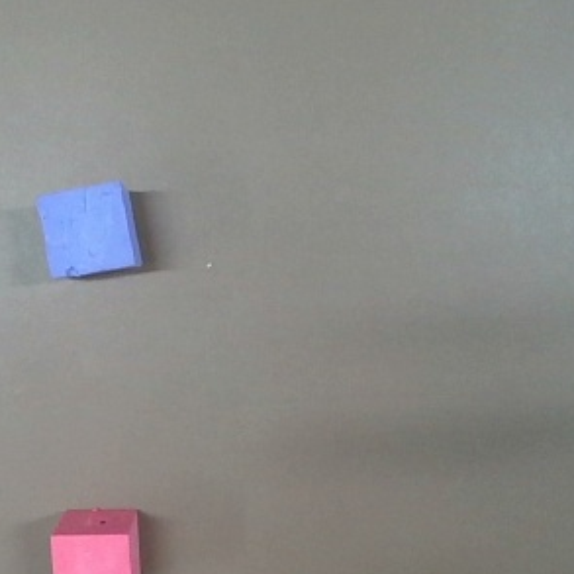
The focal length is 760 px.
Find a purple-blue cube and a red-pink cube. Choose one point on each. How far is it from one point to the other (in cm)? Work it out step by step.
Purple-blue cube: at (89, 224), depth ≈ 53.3 cm
Red-pink cube: at (96, 573), depth ≈ 57.5 cm
Difference across the image ≈ 25.4 cm
Depth difference = 57.5 - 53.3 = 4.2 cm
Total distance = √(difference across the image² + depth difference²) = √(25.4² + 4.2²) = 25.7 cm
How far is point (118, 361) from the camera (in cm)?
60.6
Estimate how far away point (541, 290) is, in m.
0.586
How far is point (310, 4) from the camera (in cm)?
55.6
